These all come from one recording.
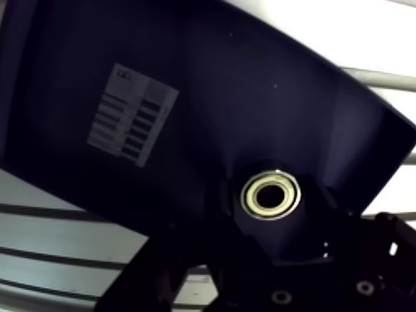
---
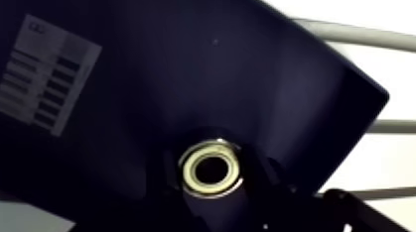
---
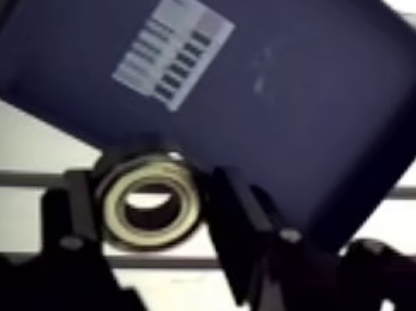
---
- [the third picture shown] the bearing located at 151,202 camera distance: 18.6 centimeters.
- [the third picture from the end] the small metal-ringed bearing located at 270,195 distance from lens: 18.0 centimeters.
